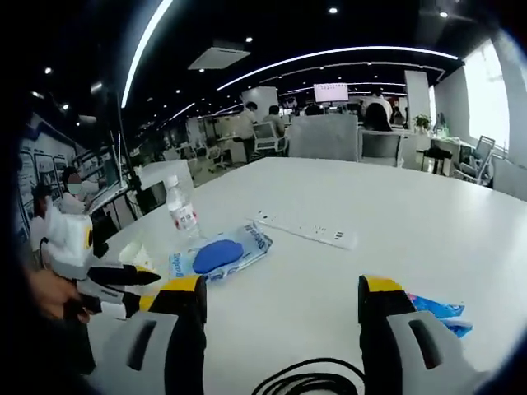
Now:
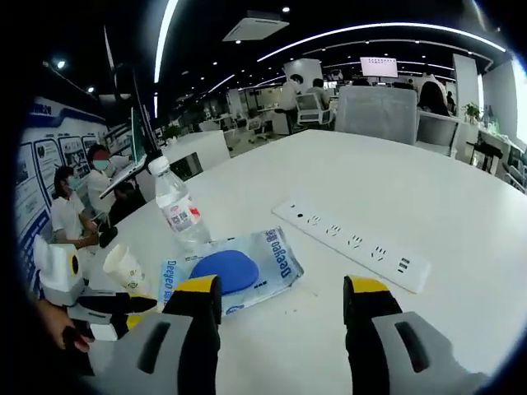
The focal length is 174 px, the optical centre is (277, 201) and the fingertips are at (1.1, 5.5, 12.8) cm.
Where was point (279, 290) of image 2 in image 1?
[259, 255]
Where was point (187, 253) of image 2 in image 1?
[189, 246]
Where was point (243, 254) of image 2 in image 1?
[231, 241]
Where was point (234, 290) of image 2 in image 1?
[228, 262]
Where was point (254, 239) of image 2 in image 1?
[237, 232]
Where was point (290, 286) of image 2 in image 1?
[266, 252]
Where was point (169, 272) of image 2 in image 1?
[176, 261]
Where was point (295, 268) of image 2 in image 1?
[267, 241]
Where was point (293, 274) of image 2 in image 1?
[267, 244]
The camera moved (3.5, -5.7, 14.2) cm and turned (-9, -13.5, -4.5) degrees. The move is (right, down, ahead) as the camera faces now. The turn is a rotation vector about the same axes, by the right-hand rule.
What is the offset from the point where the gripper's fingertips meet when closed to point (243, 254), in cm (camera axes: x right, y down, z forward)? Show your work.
Same point in image 1: (231, 241)
Lens distortion: small
Without the rotation = (231, 241) rotated by (9, 13.5, 4.5) degrees = (272, 210)
Disparity in y = 210 - 254 = -44 px
Pixels from centre = 210 - 201 = 9 px
Depth = (focal length * move down - pixels from centre * move ahead) / disparity = (174 * (-5.7) - 9 * 14.2) / (-44) = (-991.8 - 127.8) / (-44) = -1119.6 / (-44) = 25.4 cm
Right of the camera ~ -5.2 cm
Down from the camera ~ 8.2 cm
Offset = (right, down, depth) - fingertips = (-5.2, 8.2, 25.4) - (1.1, 5.5, 12.8) = (-6.3, 2.7, 12.6) cm
Between the fingers? no
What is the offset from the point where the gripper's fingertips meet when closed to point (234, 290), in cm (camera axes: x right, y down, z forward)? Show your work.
Same point in image 1: (228, 262)
Lens distortion: too large to triangulate
Estimated depth ~ 20.1 cm
Right of the camera ~ -5.6 cm
Down from the camera ~ 11.7 cm
Offset = (right, down, depth) - fingertips = (-5.6, 11.7, 20.1) - (1.1, 5.5, 12.8) = (-6.7, 6.2, 7.3) cm
Between the fingers? no
